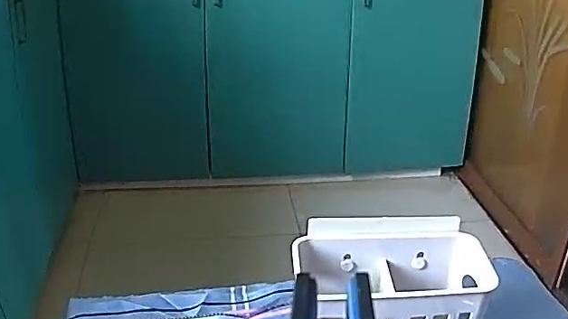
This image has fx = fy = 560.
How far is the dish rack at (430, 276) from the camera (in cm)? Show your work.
Physical span ≈ 14.8 cm
Opposite edges: (308, 224), (481, 315)
Apparent span = √((481 - 308)² + (315 - 224)²) = 195 px
Distance = focal length · physical span / apparent span = 560 · 14.8 / 195 = 42.5 cm
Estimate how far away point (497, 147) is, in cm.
164.9
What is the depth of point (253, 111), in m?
1.634
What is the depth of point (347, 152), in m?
1.762
